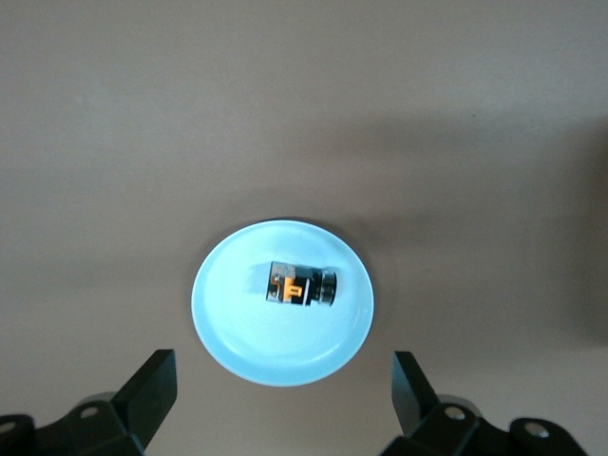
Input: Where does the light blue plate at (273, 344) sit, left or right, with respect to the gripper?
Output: left
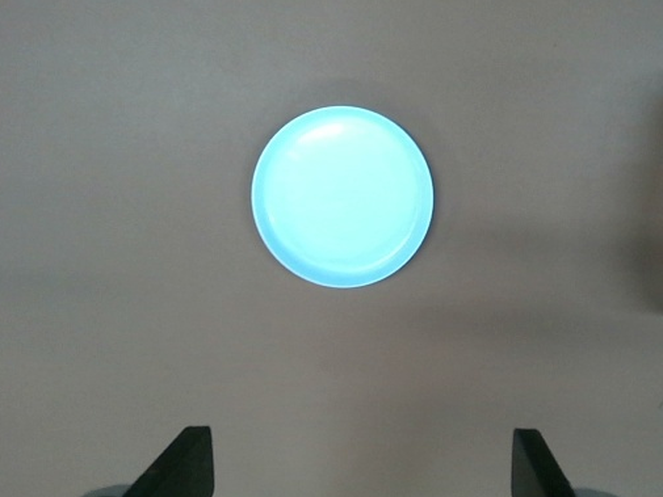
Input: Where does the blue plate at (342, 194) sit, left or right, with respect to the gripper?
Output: left
